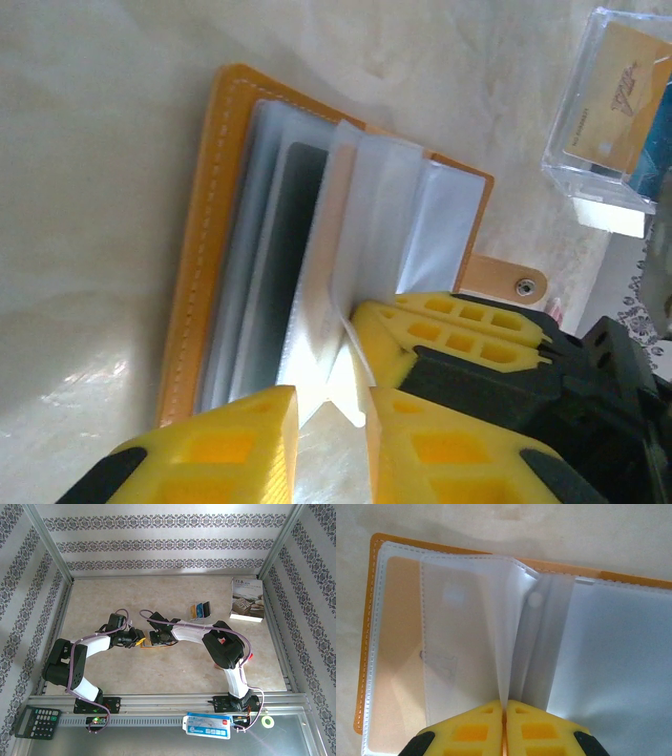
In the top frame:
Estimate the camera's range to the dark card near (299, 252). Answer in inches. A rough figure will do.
5
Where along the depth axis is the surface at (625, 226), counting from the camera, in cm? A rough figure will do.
53
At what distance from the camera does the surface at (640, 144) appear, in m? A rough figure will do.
0.27
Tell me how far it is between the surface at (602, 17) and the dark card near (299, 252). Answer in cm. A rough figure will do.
28
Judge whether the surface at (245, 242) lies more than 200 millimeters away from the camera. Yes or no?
no
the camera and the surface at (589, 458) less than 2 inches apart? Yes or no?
no
